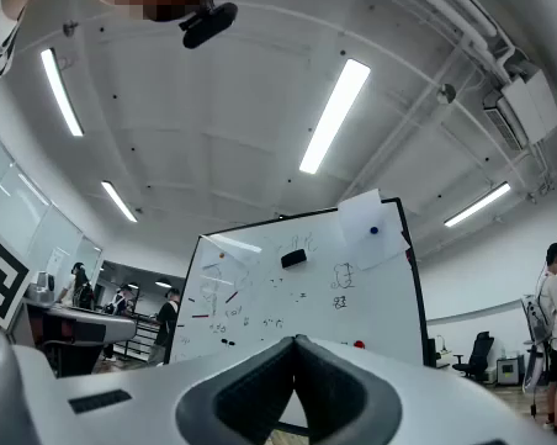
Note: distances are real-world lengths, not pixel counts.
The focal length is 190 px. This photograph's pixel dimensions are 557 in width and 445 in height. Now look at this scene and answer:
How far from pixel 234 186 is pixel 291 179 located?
3.807 feet

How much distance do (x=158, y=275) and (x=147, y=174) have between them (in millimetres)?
2781

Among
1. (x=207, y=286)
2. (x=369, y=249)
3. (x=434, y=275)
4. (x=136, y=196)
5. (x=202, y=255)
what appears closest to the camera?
(x=369, y=249)

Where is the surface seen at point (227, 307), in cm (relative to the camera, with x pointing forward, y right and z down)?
(81.0, -24.7, 39.4)

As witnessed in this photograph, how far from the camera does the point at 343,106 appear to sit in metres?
1.404

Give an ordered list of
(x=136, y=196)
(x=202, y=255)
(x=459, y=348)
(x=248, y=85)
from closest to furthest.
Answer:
(x=202, y=255) → (x=248, y=85) → (x=459, y=348) → (x=136, y=196)

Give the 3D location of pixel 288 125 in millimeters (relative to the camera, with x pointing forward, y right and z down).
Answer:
(2511, 128, -1382)

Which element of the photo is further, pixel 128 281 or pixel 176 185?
pixel 128 281

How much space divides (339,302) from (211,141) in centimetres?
312.5

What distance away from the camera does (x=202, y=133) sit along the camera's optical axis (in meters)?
2.810

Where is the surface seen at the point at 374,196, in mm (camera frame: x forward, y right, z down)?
(703, 388, -113)

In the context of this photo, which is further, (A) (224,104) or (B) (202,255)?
(A) (224,104)

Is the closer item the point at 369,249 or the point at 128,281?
the point at 369,249

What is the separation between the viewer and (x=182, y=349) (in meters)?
0.792

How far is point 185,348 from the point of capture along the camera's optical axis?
2.591 ft

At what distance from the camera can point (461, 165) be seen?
2066 mm

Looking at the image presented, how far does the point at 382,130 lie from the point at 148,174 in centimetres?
440.6

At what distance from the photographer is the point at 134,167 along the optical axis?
348.1 centimetres

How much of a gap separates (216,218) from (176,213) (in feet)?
3.884

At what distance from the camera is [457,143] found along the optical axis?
184.4 centimetres

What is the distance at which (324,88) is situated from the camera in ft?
6.584

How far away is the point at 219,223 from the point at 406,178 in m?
4.284

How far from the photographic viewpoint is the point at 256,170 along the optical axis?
10.791 ft
